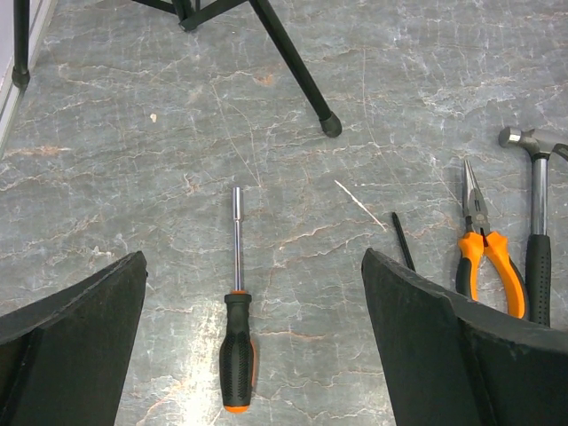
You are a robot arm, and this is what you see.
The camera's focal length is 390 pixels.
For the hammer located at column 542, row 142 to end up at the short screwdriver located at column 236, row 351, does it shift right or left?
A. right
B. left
B
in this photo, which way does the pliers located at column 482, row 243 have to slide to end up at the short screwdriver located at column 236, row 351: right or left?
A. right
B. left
B
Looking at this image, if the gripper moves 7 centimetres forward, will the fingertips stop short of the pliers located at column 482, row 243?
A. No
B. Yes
B
